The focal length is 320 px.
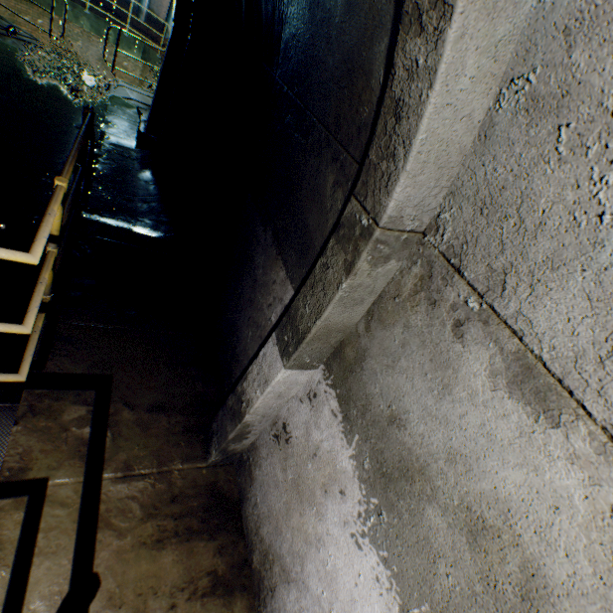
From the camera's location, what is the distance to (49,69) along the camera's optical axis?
27.0 ft

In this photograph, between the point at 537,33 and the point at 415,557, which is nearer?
the point at 537,33

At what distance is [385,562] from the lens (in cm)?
131

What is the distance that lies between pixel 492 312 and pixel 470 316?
0.08m

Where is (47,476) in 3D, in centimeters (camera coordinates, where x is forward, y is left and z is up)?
(191, 154, -100)

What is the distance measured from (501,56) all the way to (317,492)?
1944 millimetres

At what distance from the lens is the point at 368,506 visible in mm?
1421

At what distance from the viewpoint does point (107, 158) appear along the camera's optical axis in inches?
244

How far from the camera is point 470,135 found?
103 centimetres

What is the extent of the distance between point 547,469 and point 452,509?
0.38 meters

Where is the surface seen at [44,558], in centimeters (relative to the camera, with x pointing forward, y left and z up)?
(169, 137, -131)

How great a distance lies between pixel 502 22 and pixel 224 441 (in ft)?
8.11

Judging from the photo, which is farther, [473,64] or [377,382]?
[377,382]

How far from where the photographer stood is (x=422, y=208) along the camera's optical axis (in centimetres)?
119

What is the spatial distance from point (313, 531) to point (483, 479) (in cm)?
106

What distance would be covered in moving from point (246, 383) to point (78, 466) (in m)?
1.15

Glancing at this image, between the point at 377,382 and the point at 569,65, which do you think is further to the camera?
the point at 377,382

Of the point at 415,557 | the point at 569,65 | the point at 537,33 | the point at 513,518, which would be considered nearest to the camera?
the point at 569,65

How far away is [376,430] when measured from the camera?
1436 millimetres

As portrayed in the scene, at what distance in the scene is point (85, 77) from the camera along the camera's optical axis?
14.6 m

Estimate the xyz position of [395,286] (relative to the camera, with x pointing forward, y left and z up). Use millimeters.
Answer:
(1418, -400, 90)

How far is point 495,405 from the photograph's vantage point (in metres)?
1.01

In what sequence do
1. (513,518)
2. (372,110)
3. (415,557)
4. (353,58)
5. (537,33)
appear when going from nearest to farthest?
(537,33), (513,518), (415,557), (372,110), (353,58)
